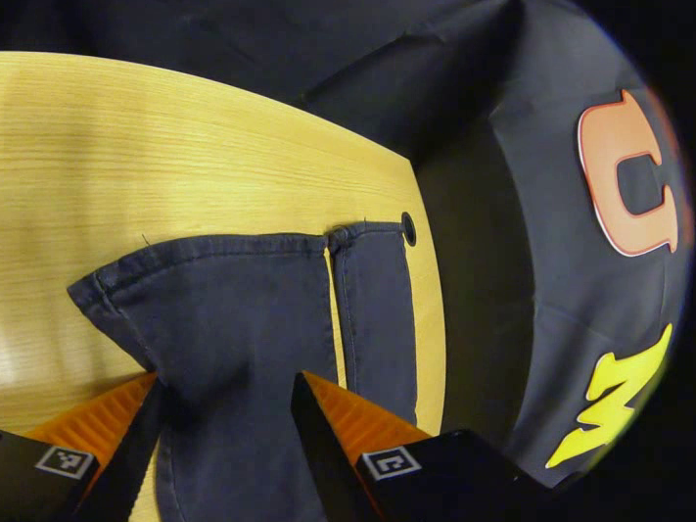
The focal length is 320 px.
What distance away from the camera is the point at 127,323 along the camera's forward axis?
0.118 meters

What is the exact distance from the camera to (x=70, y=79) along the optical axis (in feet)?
0.322

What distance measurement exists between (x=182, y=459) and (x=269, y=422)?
0.067 metres

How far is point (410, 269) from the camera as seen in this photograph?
1.472 ft

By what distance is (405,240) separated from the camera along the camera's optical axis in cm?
45.1

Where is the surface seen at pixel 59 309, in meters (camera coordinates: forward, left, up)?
(0.092, 0.123, -0.027)

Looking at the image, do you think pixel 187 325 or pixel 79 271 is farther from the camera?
pixel 187 325

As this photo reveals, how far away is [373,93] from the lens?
58.8 cm

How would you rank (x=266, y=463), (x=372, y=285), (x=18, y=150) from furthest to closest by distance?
(x=372, y=285)
(x=266, y=463)
(x=18, y=150)

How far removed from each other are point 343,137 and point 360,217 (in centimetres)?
11.6

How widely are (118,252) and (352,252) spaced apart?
21.1 centimetres

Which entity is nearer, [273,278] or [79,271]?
[79,271]

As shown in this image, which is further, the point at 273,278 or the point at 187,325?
the point at 273,278

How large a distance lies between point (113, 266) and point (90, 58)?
0.534ft

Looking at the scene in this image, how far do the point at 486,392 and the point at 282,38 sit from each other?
32.98 inches

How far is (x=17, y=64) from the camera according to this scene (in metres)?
0.064

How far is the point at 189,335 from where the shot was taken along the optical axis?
0.146 meters

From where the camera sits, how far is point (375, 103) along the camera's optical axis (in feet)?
2.007

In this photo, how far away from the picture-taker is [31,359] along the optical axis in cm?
7.5

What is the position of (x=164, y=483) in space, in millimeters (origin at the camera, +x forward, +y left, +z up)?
(112, 86, -148)

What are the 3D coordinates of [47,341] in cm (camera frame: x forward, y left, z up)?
(8.4, 12.5, -4.3)

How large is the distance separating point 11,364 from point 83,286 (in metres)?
0.057

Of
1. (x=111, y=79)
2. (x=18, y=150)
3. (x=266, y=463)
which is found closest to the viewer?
(x=18, y=150)
